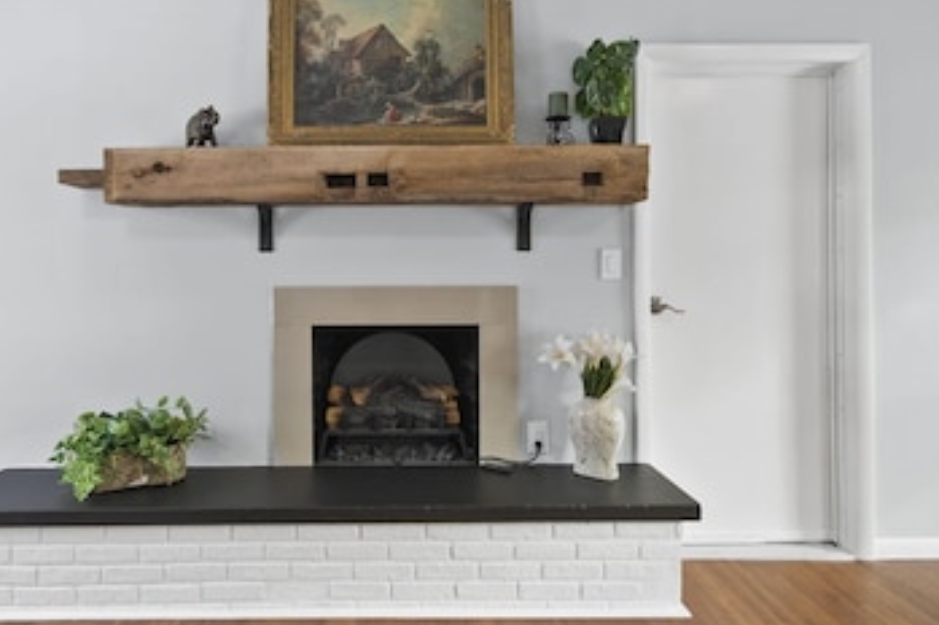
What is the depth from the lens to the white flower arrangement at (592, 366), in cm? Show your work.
Edge pixels: (538, 359), (634, 359)
Actual span across the view: about 33.5 cm
Span in pixels = 634 - 538 = 96 px
Focal length: about 900 px
Distance = focal length * actual span / span in pixels = 900 * 33.5 / 96 = 314.1 cm
